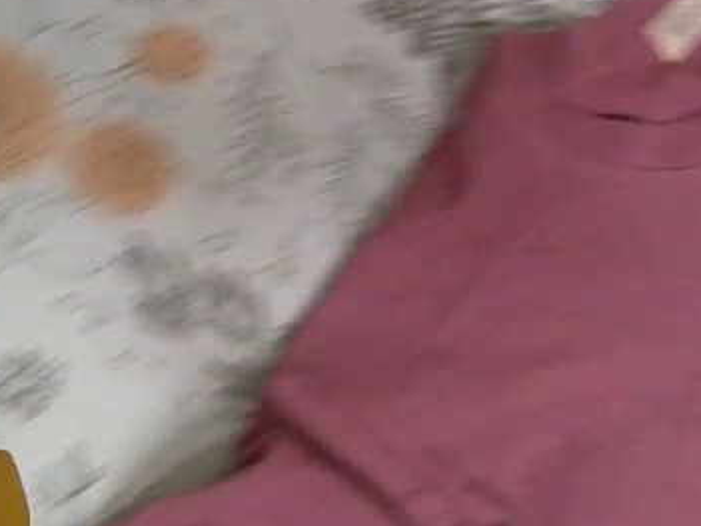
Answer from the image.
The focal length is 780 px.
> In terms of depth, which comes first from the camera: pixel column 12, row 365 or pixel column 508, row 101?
Pixel column 12, row 365.
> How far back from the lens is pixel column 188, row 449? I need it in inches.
8.8 in.
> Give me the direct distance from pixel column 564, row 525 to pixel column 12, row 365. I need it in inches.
6.7 in.
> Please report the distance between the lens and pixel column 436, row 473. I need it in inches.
9.5 in.
